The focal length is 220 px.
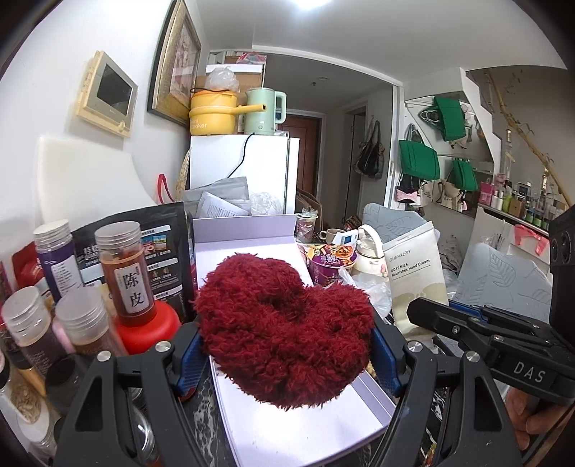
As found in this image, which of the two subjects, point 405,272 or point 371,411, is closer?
point 405,272

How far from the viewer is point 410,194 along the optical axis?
1.734 m

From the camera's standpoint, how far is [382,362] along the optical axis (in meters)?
0.074

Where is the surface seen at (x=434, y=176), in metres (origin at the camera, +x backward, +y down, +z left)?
(-1.622, -0.606, -1.352)

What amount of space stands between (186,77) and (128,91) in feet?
1.750

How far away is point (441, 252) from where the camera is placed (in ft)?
5.639

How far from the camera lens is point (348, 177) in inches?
117.79

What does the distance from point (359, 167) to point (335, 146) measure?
125.6 centimetres

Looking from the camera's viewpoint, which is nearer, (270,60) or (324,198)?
(270,60)

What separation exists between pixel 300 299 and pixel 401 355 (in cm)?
5.1

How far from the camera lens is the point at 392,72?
52.77 inches

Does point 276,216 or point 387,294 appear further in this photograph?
point 276,216

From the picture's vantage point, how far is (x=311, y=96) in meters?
2.533

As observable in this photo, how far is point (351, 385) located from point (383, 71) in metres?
2.177

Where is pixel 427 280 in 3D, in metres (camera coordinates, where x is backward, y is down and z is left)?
(-0.136, 0.027, -0.103)

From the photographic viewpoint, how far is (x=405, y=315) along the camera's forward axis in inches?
5.57

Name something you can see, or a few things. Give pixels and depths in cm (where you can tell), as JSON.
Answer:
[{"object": "dark red fluffy ring", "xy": [284, 331]}, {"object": "tube", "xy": [413, 277], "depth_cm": 14.6}, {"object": "black pouch", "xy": [161, 252], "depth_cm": 31.2}, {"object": "open lilac box", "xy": [251, 248]}]

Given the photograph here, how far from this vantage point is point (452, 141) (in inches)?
69.90
